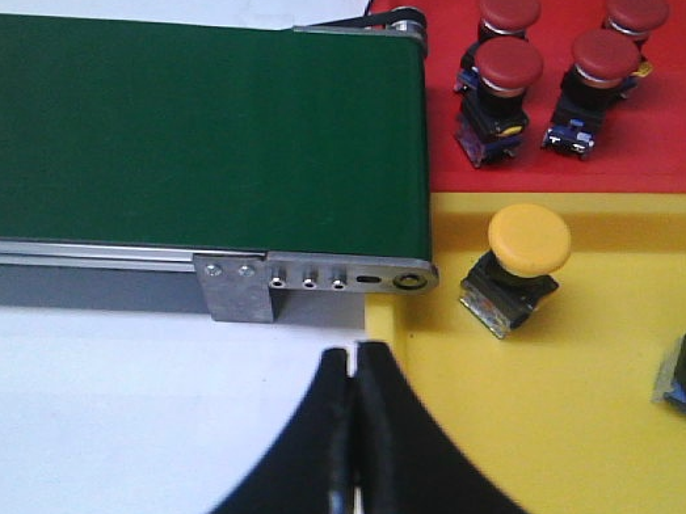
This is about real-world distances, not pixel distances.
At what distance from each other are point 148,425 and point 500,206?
217 mm

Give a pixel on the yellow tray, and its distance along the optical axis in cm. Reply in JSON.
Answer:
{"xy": [590, 405], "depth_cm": 33.3}

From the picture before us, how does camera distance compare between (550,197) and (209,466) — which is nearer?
(209,466)

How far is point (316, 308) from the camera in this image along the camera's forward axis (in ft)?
1.185

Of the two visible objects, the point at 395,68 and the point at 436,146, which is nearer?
the point at 395,68

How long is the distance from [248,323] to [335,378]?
261mm

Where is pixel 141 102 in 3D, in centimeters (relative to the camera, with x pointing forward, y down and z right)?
(33.7, -8.1, -10.6)

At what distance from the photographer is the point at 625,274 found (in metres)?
0.372

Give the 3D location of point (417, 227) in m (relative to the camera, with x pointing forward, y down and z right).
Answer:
(0.305, -0.014, 0.035)

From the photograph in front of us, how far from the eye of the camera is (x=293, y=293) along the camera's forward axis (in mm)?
366

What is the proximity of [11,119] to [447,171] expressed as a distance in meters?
0.248

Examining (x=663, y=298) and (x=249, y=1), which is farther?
(x=249, y=1)

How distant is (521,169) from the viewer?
0.410m

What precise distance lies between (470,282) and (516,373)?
5.2 centimetres

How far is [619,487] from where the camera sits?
0.313 metres

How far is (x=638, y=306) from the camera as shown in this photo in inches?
14.25

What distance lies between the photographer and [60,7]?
0.479 metres

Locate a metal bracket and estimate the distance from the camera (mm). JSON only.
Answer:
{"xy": [243, 286], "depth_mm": 317}

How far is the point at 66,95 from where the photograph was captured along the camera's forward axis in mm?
338
